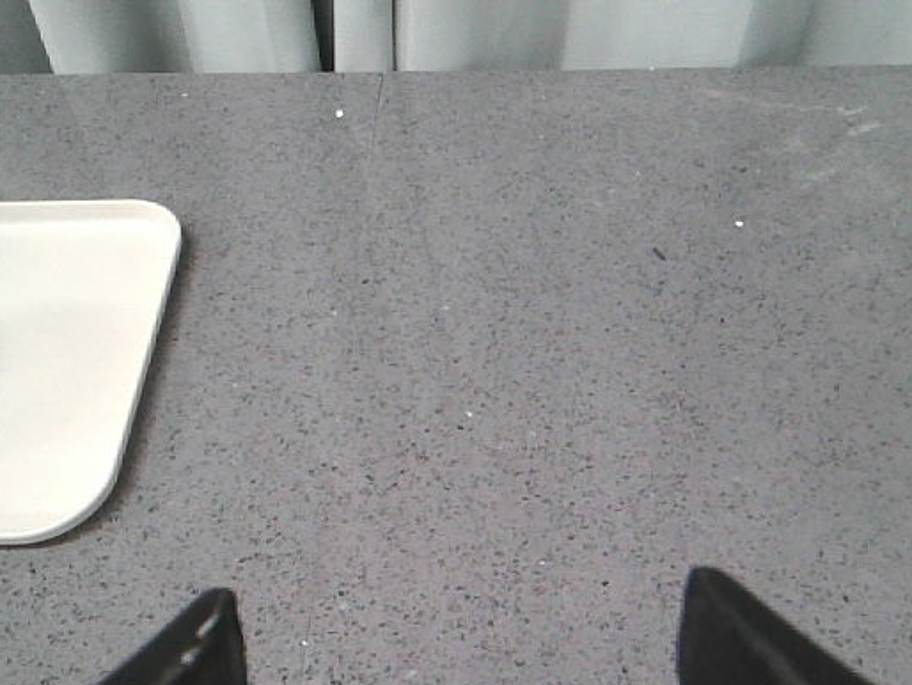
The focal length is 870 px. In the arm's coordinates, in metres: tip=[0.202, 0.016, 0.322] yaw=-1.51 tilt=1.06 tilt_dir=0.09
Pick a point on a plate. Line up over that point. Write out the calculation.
Plate: at (16, 355)
Spot straight below the gripper: below the picture
Error right in the picture: about -0.237 m
Error up in the picture: about 0.257 m
Picture right, in the arm's axes = (cos(yaw), sin(yaw)) = (cos(-1.51), sin(-1.51)) = (0.061, -0.998)
Picture up, in the arm's axes = (-sin(yaw), cos(yaw)) = (0.998, 0.061)
Move = error right * picture right + error up * picture up = -0.237 * (0.061, -0.998) + 0.257 * (0.998, 0.061) = (0.242, 0.252) m
Target = tip + move = (0.202, 0.016) + (0.242, 0.252) = (0.444, 0.268) m
Length of the move = sqrt(0.242^2 + 0.252^2) = 0.349 m
Already lined up (within 0.02 m)? 0.349 >= 0.02, so no
